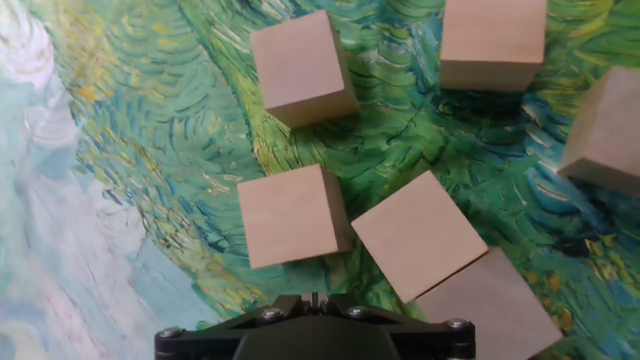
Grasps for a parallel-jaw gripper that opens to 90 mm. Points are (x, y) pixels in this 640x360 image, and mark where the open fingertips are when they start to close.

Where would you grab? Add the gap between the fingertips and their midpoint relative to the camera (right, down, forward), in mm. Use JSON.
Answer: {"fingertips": [[273, 276], [325, 161]], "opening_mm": 90, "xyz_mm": [-17, 31, 324]}

